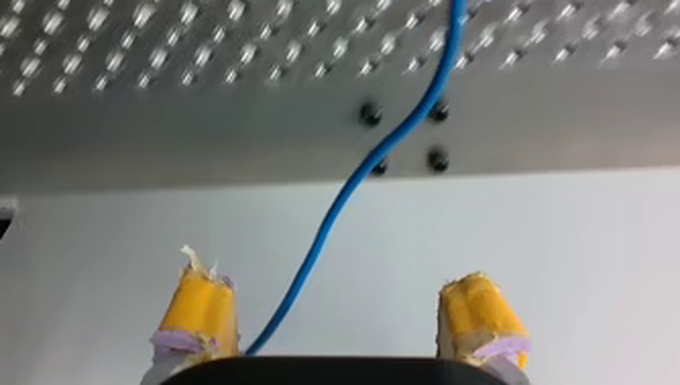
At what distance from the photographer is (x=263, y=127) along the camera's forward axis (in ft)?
0.945

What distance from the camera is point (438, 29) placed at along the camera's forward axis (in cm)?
24.9

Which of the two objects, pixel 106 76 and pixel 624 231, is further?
pixel 624 231

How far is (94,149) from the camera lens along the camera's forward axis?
30.4 cm

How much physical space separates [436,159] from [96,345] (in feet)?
2.157

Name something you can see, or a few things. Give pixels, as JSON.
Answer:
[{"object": "blue cable", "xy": [324, 235]}]

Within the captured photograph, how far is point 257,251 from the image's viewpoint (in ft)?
2.895

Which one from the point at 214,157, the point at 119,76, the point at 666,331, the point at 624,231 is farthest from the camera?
the point at 624,231

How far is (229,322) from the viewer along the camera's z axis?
0.444 feet

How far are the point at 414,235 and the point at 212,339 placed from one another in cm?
77.5

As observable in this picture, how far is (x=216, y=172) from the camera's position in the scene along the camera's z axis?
30.9cm

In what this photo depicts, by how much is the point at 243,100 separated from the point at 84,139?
85 millimetres

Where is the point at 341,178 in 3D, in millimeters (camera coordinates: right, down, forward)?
(1, -7, 307)

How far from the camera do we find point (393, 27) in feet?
0.820

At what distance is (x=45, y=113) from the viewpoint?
289 millimetres

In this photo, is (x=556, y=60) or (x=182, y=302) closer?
(x=182, y=302)

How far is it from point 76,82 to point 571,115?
8.71 inches

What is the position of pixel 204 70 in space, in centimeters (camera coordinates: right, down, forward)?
(-5.9, -5.3, 26.8)
